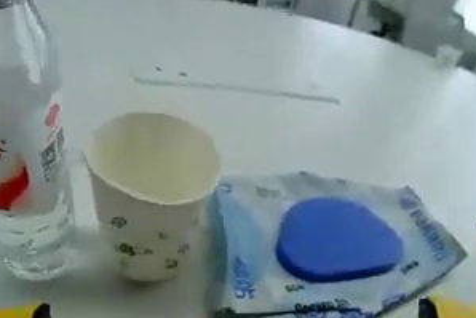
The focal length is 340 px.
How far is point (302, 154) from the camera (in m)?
0.344
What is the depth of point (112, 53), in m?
0.454
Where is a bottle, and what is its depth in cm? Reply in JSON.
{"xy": [0, 80], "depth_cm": 10.4}
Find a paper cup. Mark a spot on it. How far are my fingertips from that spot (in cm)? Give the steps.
Where the fingertips would meet: at (217, 292), depth: about 12.4 cm
Paper cup: at (152, 163), depth: about 18.7 cm
Ahead = object depth - fingertip depth = 18.7 - 12.4 = 6.3 cm
Right of the fingertips: about -3.7 cm
Down from the fingertips: about -4.9 cm
Total distance = sqrt(ahead^2 + right^2 + down^2) = sqrt(6.3^2 + (-3.7)^2 + (-4.9)^2) = 8.8 cm
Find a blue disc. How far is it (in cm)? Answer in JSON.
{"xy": [334, 240], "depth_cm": 23.5}
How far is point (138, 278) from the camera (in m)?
0.186
